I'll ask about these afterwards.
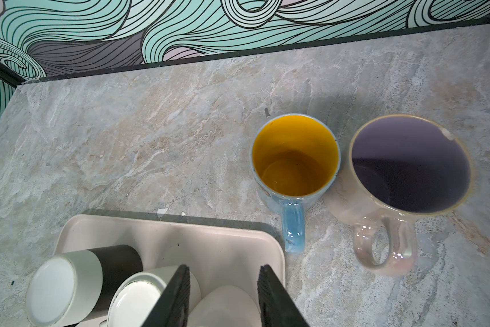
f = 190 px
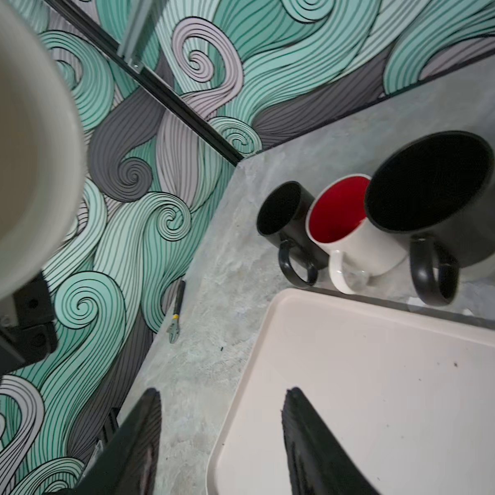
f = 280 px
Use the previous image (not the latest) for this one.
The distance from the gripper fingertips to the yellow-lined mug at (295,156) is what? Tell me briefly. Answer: Something like 218 millimetres.
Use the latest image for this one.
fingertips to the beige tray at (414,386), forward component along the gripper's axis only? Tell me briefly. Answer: 101 millimetres ahead.
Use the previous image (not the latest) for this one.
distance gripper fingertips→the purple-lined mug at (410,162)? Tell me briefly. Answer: roughly 237 millimetres
